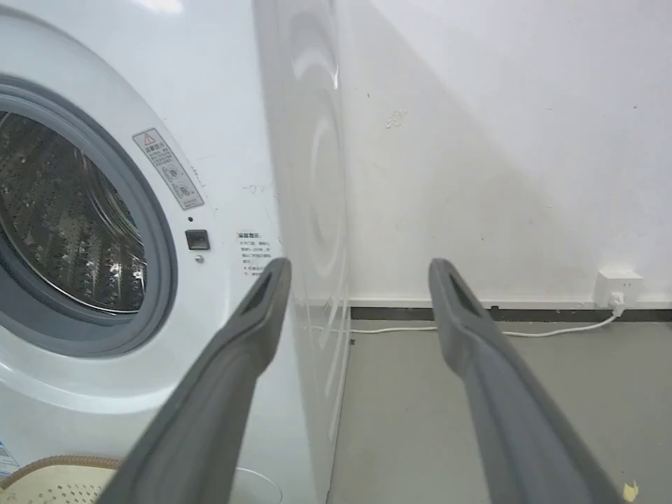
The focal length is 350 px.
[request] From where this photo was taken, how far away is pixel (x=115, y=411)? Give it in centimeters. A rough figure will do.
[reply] 47 centimeters.
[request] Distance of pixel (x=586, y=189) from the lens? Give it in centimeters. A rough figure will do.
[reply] 76 centimeters.
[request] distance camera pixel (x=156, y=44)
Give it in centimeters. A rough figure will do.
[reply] 27 centimeters.
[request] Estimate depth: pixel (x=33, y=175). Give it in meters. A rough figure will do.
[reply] 0.53 meters.
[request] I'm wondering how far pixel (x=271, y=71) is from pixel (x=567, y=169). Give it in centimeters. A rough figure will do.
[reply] 74 centimeters.
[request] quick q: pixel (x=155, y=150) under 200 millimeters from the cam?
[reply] No.
